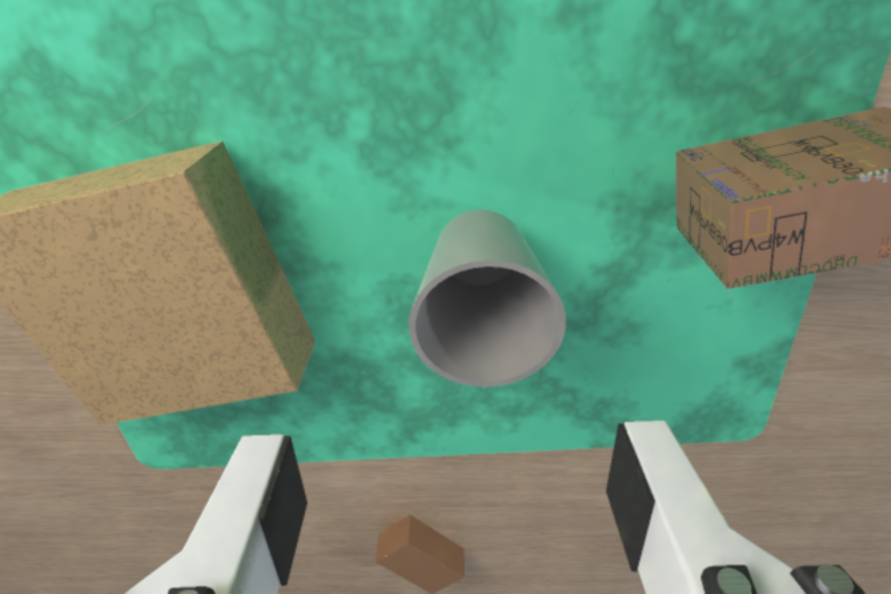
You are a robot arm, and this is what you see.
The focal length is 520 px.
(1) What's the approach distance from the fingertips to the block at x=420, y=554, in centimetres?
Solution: 17.7
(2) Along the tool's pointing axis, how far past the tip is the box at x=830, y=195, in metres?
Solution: 0.124
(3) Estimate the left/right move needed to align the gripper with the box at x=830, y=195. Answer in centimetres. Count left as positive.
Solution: -16.0
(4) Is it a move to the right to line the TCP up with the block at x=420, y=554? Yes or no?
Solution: no
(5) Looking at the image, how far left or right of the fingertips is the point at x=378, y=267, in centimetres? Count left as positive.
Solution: 4.1
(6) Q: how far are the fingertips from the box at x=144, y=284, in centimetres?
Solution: 22.0
